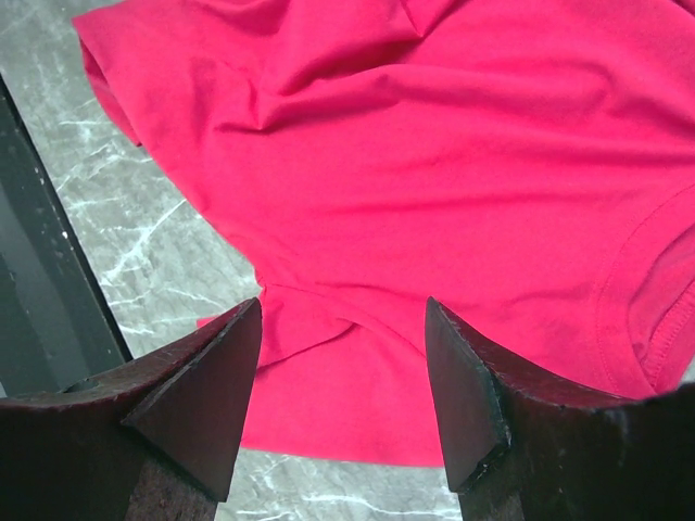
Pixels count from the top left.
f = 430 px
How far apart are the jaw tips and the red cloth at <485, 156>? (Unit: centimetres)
18.4
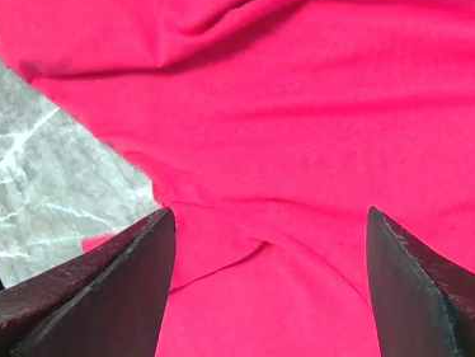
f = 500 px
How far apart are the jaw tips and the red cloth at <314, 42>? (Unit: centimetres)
18.8
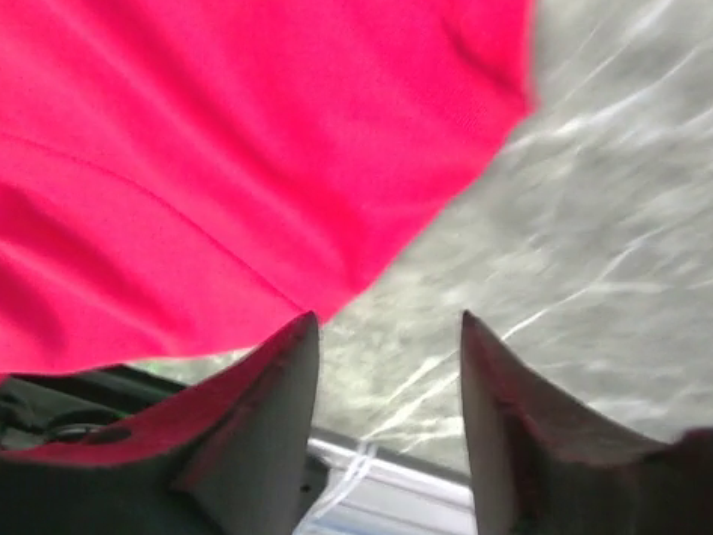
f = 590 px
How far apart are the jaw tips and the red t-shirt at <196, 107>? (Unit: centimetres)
10.1
